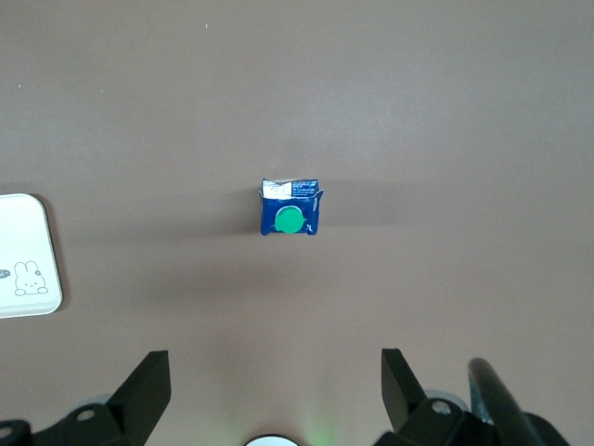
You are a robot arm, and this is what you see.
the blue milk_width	0.069 m
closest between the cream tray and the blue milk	the blue milk
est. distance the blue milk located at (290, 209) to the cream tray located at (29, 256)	0.524 m
